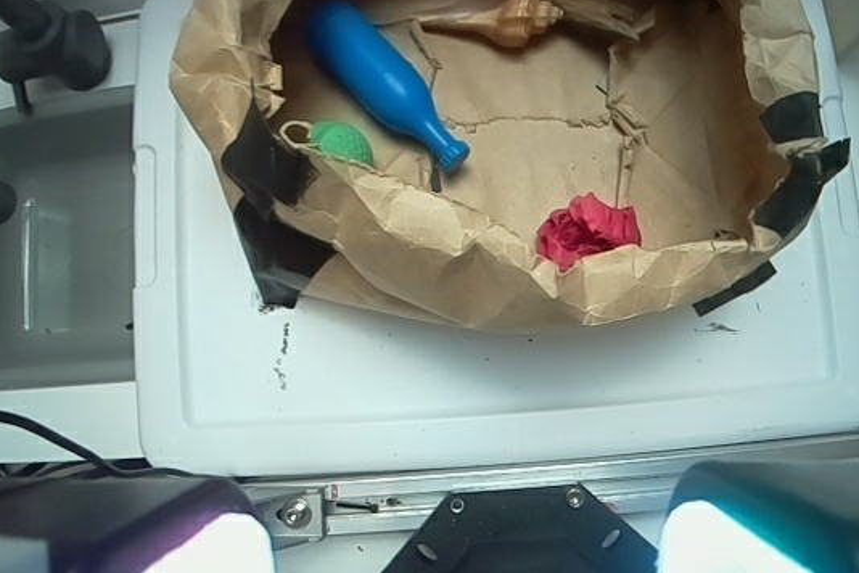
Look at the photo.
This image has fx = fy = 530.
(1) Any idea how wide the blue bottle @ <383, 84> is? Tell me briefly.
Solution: I'd estimate 3.5 centimetres.
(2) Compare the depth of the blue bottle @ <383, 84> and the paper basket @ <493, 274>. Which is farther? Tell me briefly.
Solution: My answer is the blue bottle.
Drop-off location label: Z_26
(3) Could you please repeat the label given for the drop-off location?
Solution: Z_26
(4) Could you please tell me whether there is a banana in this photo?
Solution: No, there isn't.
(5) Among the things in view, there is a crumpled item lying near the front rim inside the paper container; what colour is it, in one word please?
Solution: Red
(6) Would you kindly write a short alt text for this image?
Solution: A brown paper container with black tape holds several colourful objects on a white plastic lid.
